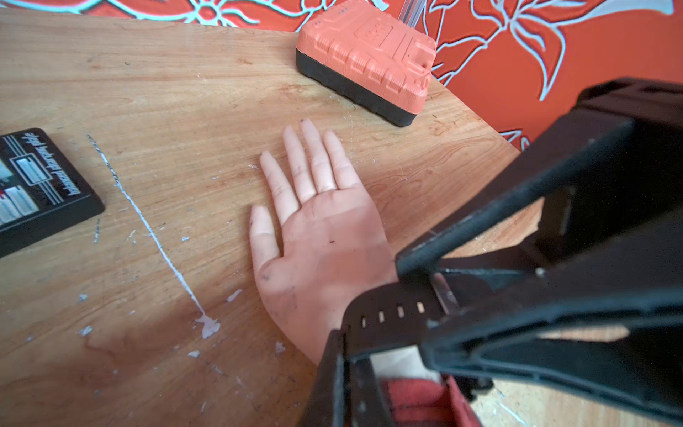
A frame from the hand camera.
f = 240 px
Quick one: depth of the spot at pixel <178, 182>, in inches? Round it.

7

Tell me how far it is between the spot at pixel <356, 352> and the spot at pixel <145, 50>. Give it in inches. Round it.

14

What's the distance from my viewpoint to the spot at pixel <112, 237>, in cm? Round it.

15

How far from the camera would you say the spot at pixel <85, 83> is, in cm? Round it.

21

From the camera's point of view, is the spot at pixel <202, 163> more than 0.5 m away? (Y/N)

N

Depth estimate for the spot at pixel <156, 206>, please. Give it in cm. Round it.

17

